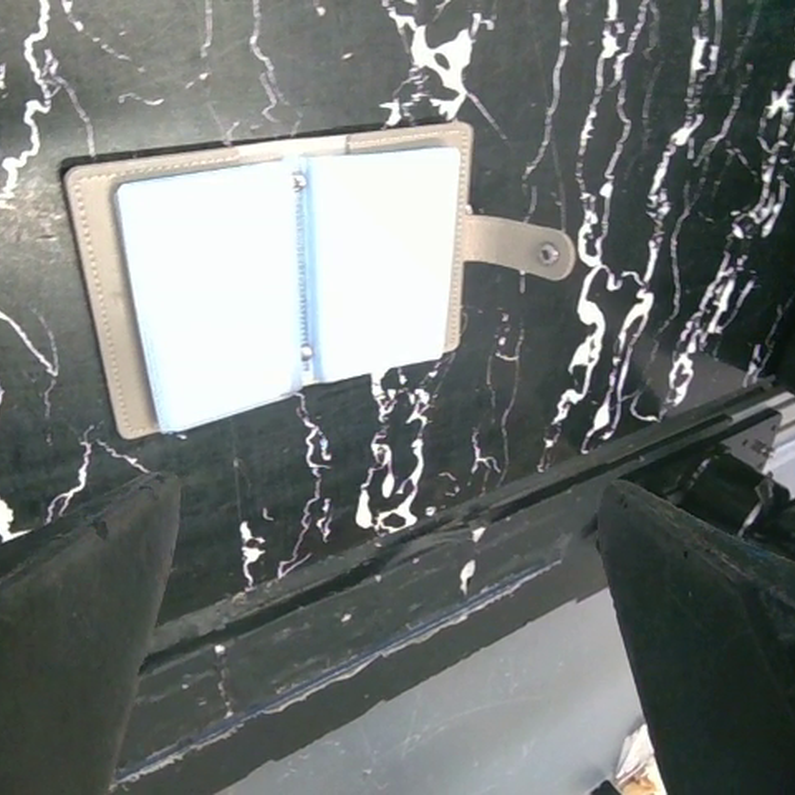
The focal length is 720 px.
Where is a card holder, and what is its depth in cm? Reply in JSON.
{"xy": [275, 252], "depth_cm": 26.7}
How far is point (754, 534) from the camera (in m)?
0.500
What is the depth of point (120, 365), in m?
0.262
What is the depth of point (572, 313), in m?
0.399
